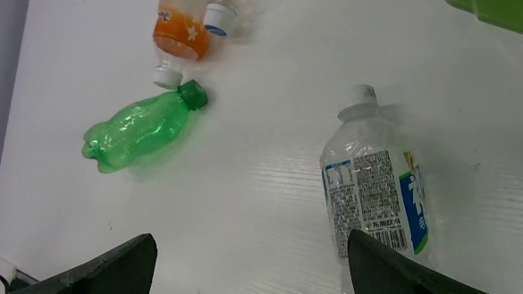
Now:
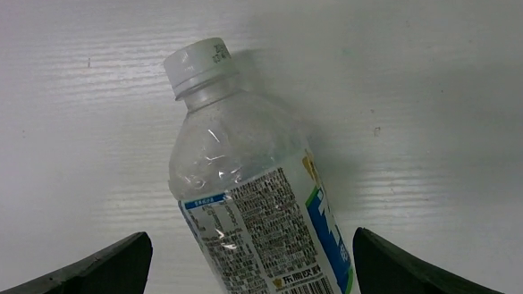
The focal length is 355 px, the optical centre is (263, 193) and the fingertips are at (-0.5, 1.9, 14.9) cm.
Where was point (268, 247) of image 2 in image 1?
[368, 199]
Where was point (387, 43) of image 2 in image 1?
[495, 105]
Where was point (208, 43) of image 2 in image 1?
[363, 86]
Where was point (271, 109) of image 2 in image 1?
[393, 127]
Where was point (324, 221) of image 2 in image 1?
[410, 194]
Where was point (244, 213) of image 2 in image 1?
[358, 174]
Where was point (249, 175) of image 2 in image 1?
[367, 151]
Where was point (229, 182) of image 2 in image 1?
[354, 154]
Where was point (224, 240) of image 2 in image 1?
[342, 190]
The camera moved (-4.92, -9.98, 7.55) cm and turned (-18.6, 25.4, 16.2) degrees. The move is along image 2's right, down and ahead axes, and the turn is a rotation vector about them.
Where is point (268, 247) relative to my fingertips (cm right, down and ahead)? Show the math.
In image 1: (368, 199)
Lens distortion: small
Without the rotation = (368, 199) rotated by (18.6, -25.4, -16.2) degrees = (190, 73)
Parallax in y = 73 - 247 = -174 px
Pixels from centre = 73 - 193 = -120 px
Depth = (focal length * move down - pixels from centre * move ahead) / parallax = (355 * (-9.98) - (-120) * 7.55) / (-174) = (-3542.9 - (-906)) / (-174) = -2636.9 / (-174) = 15.2 cm
Right of the camera = (x - centre x) * depth / focal length = (268 - 263) * 15.2 / 355 = 0.2 cm
Down from the camera = (y - centre y) * depth / focal length = (247 - 193) * 15.2 / 355 = 2.3 cm
From the fingertips = (right, down, depth) - fingertips = (0.2, 2.3, 15.2) - (-0.5, 1.9, 14.9) = (0.7, 0.4, 0.3) cm
Is that point where the fingertips would close? yes
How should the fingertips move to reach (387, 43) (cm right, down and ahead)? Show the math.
In image 1: (495, 105)
Lens distortion: small
Without the rotation = (495, 105) rotated by (18.6, -25.4, -16.2) degrees = (283, -50)
Parallax in x = 283 - 387 = -104 px
Pixels from centre = 283 - 263 = 20 px
Depth = (focal length * move right - pixels from centre * move ahead) / parallax = (355 * (-4.92) - 20 * 7.55) / (-104) = (-1746.6 - 151) / (-104) = -1897.6 / (-104) = 18.2 cm
Right of the camera = (x - centre x) * depth / focal length = (387 - 263) * 18.2 / 355 = 6.4 cm
Down from the camera = (y - centre y) * depth / focal length = (43 - 193) * 18.2 / 355 = -7.7 cm
From the fingertips = (right, down, depth) - fingertips = (6.4, -7.7, 18.2) - (-0.5, 1.9, 14.9) = (6.9, -9.6, 3.3) cm
Is that point where the fingertips would close? no
